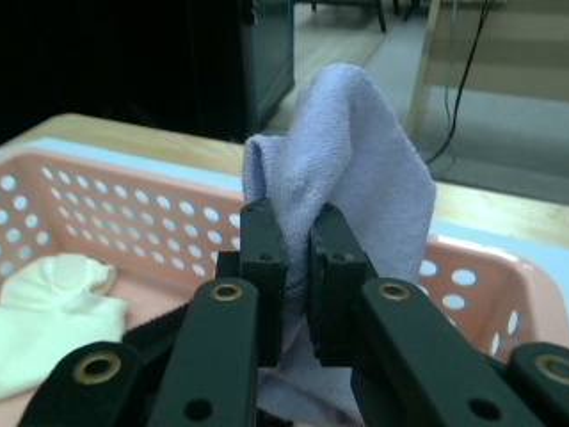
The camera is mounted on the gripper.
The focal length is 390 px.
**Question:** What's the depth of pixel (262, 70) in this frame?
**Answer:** The distance between the lens and pixel (262, 70) is 1.55 m.

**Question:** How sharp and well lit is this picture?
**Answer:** Slightly soft, dim indoor lighting

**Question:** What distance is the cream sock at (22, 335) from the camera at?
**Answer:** Seen from the camera, the cream sock at (22, 335) lies at a depth of 0.20 m.

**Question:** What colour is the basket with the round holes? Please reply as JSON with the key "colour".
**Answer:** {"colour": "pink"}

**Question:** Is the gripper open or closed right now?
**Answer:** The gripper is closed on a piece of fabric.

